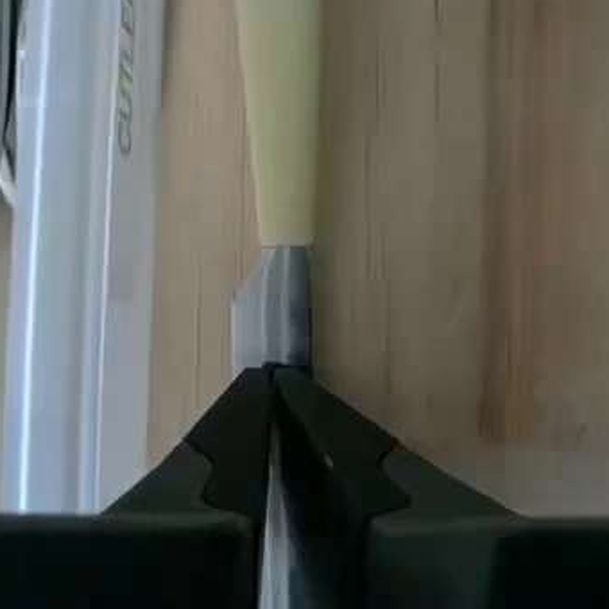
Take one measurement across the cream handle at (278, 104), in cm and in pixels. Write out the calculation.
Physical span ~ 1.4 cm
Edges: (246, 104), (316, 104)
Span in the image = 316 - 246 = 70 px
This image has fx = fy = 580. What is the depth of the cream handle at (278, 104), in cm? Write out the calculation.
Depth = focal length * physical span / span in the image = 580 * 1.4 / 70 = 11.6 cm
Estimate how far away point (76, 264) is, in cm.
11.9
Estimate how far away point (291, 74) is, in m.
0.113
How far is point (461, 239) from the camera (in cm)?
10.4
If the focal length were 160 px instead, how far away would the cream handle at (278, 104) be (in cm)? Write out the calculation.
Depth = focal length * physical span / span in the image = 160 * 1.4 / 70 = 3.2 cm
